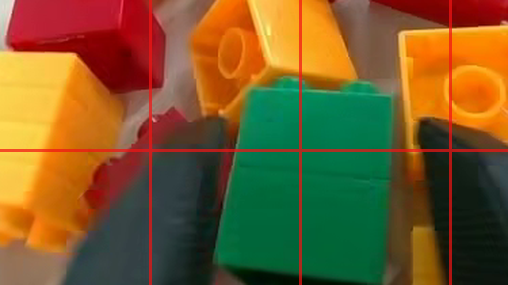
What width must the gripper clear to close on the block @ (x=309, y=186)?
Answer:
2.9 cm
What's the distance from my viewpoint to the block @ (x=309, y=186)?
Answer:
9.7 cm
